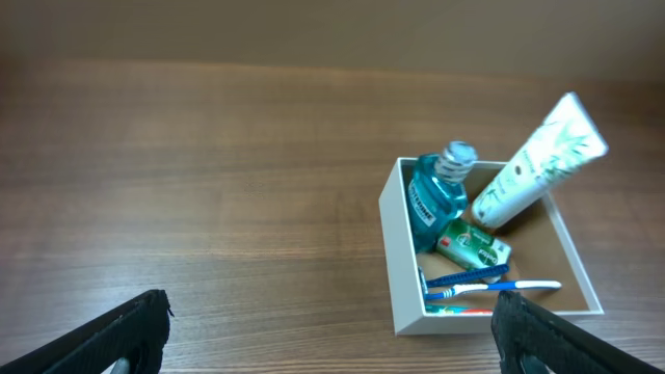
**What's the horizontal offset of the white tube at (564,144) from the tool tip in this view, in cm?**
right 23 centimeters

**What's the horizontal offset of the teal mouthwash bottle from the tool tip in this view, in cm?**
right 11 centimeters

**Tell me the distance from the camera to the teal mouthwash bottle. Give it in cm.**
about 35 centimeters

**How much further along its pointing direction must the tool tip go to reach the level of the white tube, in cm?**
about 24 centimeters

